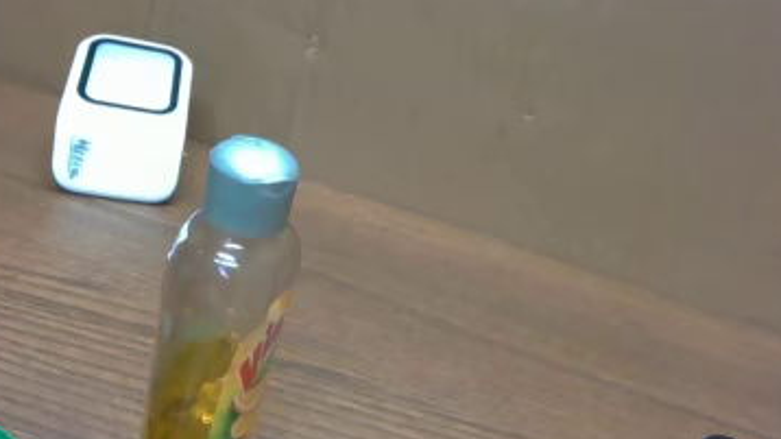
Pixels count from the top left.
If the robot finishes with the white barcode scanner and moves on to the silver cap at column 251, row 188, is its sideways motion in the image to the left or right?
right
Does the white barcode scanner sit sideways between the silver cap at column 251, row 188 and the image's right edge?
no
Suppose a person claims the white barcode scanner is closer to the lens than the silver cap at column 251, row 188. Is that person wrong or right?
wrong
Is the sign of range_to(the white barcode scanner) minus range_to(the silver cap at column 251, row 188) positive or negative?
positive
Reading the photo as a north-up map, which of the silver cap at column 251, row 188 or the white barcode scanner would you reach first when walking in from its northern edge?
the white barcode scanner
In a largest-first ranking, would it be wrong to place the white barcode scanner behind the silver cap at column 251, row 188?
yes
